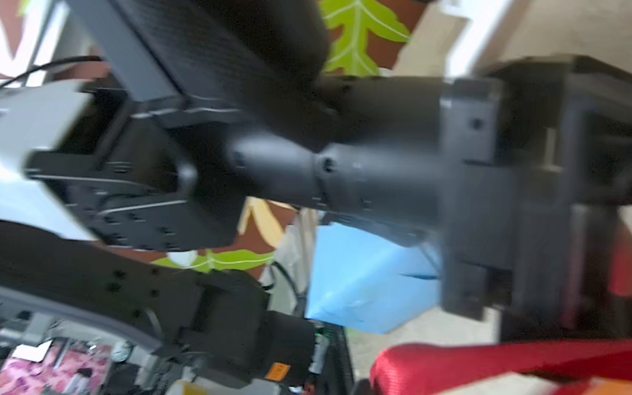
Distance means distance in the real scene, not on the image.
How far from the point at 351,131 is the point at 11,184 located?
15.7 centimetres

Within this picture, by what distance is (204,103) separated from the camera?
0.144 meters

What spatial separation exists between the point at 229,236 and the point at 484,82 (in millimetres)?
132

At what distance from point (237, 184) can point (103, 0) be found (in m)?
0.083

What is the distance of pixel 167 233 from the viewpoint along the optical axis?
194mm

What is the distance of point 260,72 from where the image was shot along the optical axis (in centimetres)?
12.8

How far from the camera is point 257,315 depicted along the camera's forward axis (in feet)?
1.337

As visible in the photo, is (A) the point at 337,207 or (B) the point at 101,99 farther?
(B) the point at 101,99

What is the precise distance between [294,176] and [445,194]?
0.072m

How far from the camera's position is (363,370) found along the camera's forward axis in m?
0.372

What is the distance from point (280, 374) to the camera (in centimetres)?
41.9

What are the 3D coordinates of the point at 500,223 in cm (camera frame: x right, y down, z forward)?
(4.8, 0.6, 9.8)

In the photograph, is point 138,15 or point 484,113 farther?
point 138,15

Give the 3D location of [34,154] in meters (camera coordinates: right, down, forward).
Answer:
(-0.116, -0.018, 0.187)

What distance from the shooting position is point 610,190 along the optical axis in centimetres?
7.5

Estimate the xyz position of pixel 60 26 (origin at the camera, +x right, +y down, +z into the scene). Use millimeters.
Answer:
(-308, -199, 535)

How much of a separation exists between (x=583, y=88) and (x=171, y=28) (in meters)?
0.108

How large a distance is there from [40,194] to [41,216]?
0.85 inches

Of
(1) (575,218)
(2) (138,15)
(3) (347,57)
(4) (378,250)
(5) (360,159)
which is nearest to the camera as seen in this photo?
(1) (575,218)

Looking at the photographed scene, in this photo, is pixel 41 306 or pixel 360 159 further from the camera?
pixel 41 306

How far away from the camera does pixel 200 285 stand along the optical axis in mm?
386

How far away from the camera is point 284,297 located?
0.617 metres

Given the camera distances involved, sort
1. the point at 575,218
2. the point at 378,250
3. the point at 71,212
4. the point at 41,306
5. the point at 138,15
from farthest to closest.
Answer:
1. the point at 41,306
2. the point at 378,250
3. the point at 71,212
4. the point at 138,15
5. the point at 575,218
